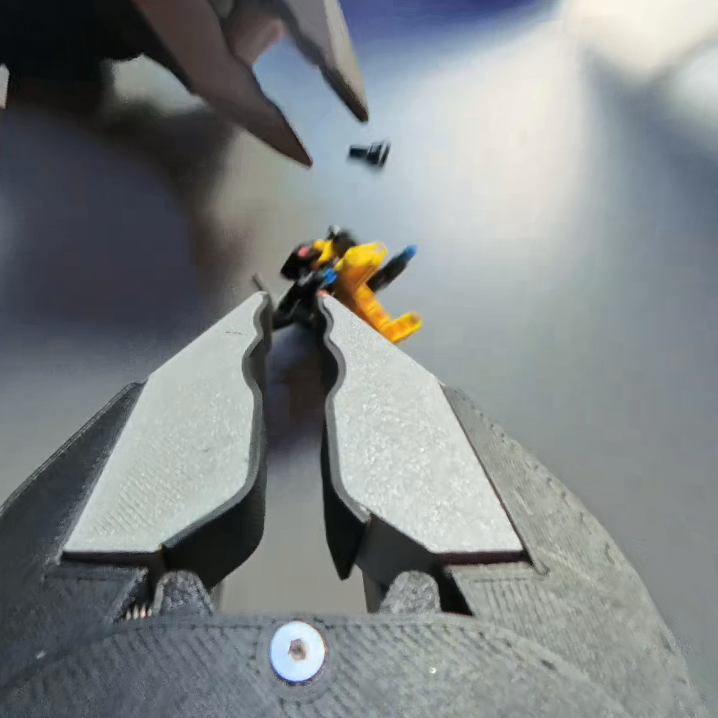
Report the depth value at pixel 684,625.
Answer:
0.171 m from the camera.
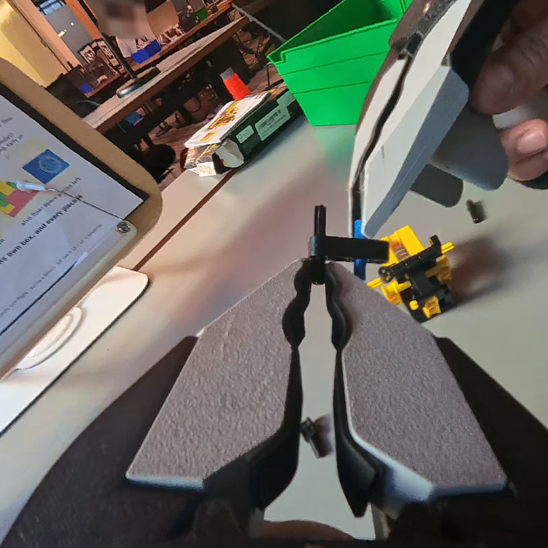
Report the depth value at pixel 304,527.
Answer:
0.171 m from the camera.
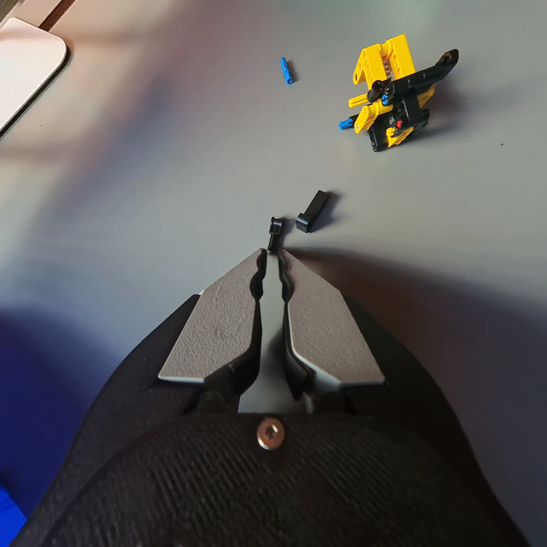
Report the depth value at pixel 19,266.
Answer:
0.183 m from the camera.
